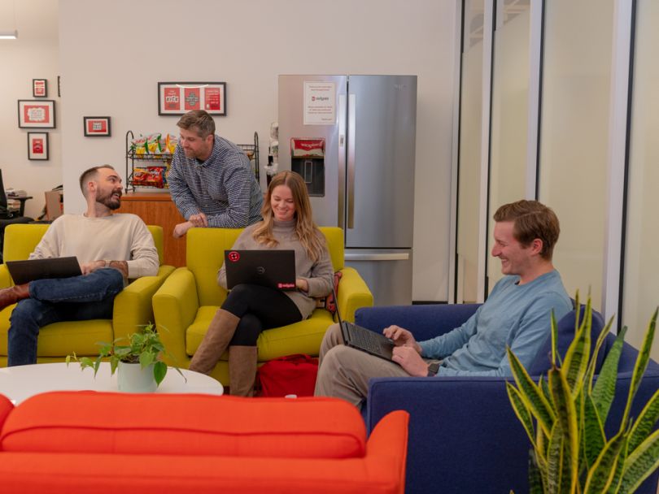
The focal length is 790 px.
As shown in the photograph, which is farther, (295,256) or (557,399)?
(295,256)

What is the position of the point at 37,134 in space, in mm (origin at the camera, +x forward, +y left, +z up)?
(10203, 3774, 1458)

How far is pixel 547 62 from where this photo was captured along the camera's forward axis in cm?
376

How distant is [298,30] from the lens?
620cm

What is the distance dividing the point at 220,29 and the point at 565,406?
5297 mm

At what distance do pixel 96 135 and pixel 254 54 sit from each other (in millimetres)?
1438

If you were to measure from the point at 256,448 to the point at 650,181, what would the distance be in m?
1.95

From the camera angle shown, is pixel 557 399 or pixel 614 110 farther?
pixel 614 110

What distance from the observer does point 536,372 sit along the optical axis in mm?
2223

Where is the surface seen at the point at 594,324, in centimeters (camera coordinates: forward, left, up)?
(226, -76, -22)

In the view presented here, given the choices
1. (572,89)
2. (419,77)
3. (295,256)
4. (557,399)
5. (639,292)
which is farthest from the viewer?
(419,77)

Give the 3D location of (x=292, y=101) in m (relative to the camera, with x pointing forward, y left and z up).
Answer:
(5.64, 0.26, 1.04)

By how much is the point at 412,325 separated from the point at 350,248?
9.02 feet

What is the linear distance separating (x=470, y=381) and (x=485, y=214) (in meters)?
3.11

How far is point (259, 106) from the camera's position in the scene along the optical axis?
247 inches

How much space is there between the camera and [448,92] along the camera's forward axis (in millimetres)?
6223

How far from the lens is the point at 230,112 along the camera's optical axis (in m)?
6.29

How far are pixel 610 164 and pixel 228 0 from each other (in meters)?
4.15

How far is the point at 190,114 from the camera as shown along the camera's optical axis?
4.31 m

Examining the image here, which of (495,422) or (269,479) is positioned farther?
(495,422)

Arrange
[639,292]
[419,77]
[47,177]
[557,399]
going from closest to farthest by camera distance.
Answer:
[557,399]
[639,292]
[419,77]
[47,177]

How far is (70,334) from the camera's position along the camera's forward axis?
3758 millimetres

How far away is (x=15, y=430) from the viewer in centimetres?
119
